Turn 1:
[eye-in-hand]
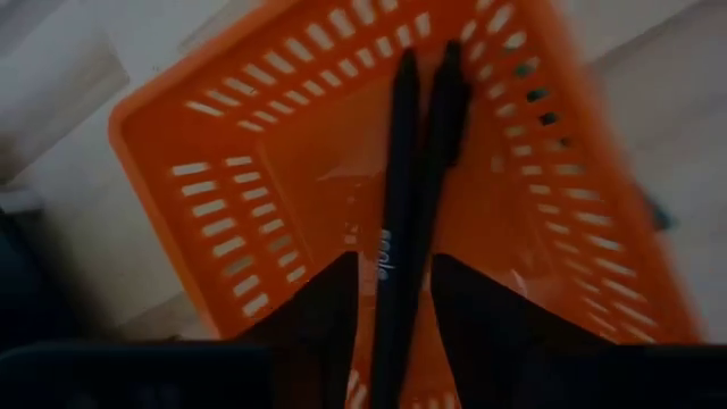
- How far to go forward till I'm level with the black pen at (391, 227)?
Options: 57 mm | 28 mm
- 28 mm
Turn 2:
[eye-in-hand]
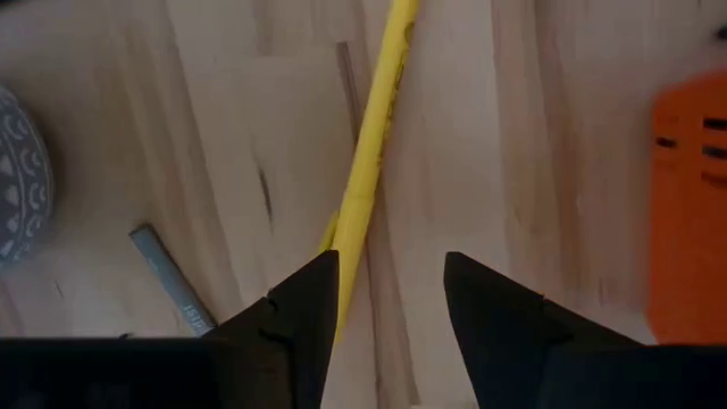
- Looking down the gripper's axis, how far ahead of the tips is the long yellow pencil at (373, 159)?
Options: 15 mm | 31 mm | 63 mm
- 31 mm
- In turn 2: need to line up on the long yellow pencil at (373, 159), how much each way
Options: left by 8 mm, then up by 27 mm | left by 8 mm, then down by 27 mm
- left by 8 mm, then up by 27 mm
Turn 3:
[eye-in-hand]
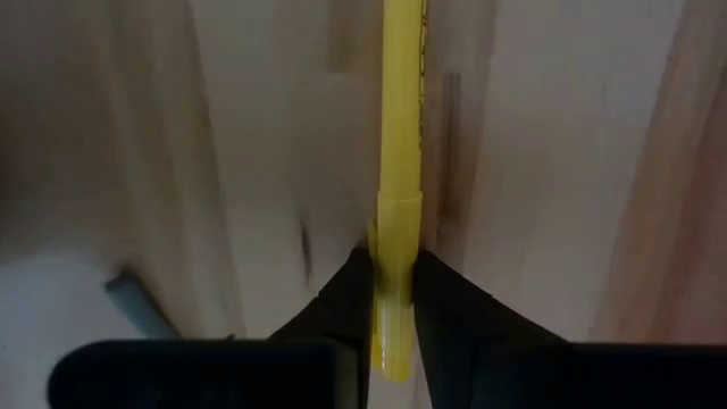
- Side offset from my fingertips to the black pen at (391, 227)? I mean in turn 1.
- left by 1 mm
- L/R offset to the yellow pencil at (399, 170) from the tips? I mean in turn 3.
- left by 2 mm
